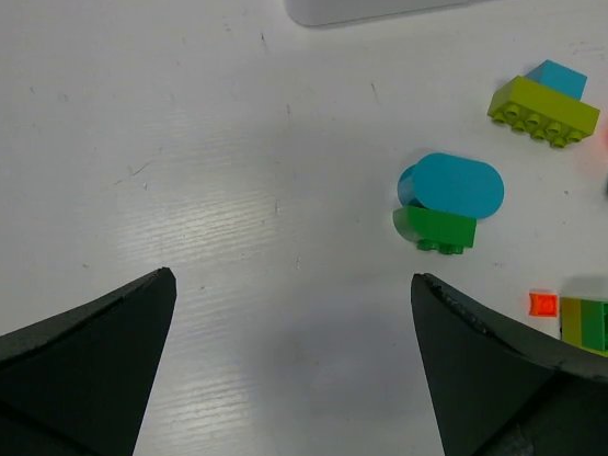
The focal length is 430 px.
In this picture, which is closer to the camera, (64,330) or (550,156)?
(64,330)

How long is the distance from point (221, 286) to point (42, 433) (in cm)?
21.3

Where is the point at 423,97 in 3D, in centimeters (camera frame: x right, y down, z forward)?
(8.7, -9.6, 31.2)

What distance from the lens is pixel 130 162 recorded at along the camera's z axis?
29.3cm

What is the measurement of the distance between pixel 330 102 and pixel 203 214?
120 millimetres

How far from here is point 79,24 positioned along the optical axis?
0.297 m

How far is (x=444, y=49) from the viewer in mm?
317

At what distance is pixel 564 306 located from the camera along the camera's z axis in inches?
11.88

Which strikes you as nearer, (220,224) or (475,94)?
(220,224)

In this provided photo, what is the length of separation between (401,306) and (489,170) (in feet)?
0.356

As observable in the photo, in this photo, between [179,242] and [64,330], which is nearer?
[64,330]

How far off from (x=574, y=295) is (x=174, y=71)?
1.082ft

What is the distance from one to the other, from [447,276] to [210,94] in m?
0.211

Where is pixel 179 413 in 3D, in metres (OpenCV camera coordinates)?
(-0.082, 0.123, 0.282)

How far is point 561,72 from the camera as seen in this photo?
11.40 inches

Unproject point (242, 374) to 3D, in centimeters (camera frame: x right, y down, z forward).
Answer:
(-4.1, 9.8, 28.7)

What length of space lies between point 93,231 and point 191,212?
6.6 cm

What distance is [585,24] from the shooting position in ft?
1.075

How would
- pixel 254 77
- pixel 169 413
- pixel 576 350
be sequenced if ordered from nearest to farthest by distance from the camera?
pixel 576 350 < pixel 169 413 < pixel 254 77

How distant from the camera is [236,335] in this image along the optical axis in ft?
0.947

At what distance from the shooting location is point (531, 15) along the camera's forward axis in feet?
1.065

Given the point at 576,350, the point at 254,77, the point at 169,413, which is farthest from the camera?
the point at 254,77

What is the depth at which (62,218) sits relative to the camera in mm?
286
